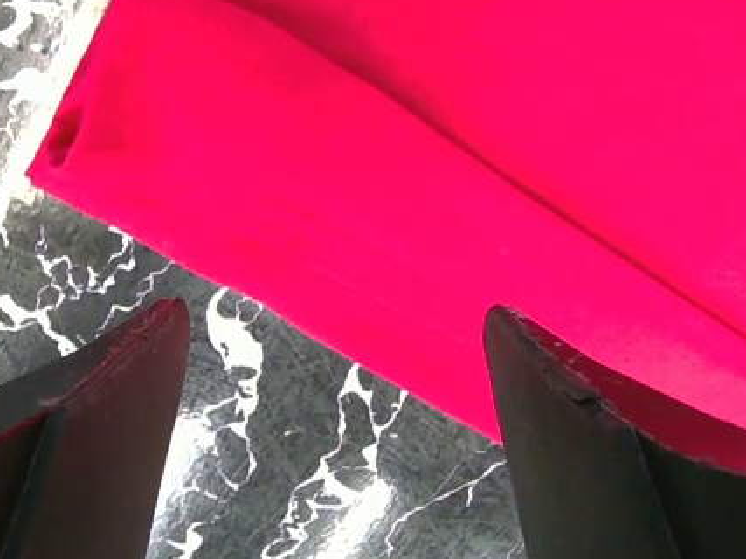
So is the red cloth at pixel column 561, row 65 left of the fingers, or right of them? Right
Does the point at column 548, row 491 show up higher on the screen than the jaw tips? No
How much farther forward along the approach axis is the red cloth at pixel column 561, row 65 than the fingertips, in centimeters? Approx. 8.2 cm
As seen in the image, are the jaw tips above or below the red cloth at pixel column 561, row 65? Below
